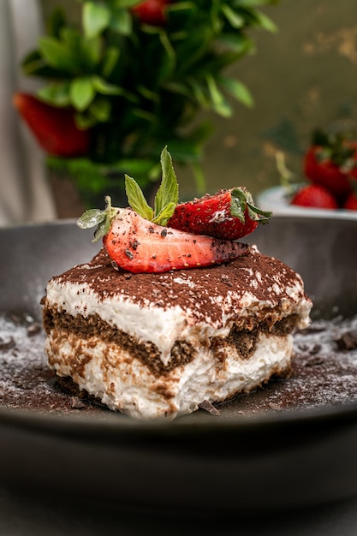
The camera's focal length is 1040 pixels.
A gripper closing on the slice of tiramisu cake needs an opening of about 2.7 inches.
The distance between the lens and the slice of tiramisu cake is 11.2 inches.
